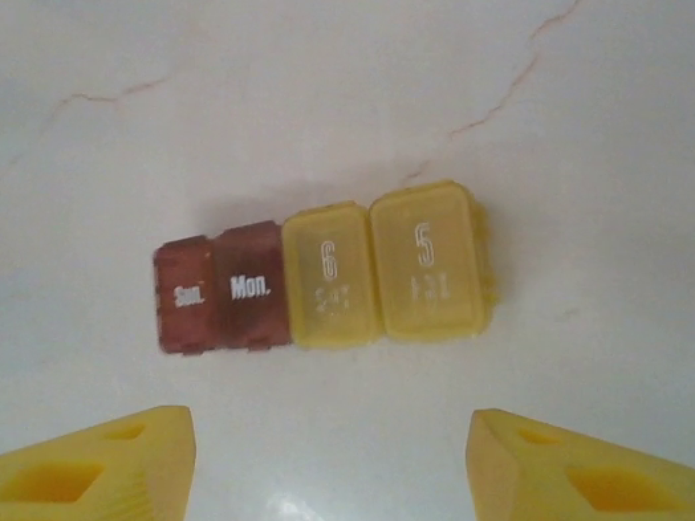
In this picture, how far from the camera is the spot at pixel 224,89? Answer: 20.2 centimeters
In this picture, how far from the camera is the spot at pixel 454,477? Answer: 15.7 centimeters
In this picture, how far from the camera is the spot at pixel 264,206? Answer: 19.2 centimeters
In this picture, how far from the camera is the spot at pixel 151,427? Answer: 8.0 centimeters
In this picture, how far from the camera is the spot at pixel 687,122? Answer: 13.3 centimeters
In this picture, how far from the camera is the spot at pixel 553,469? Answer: 7.1 centimeters
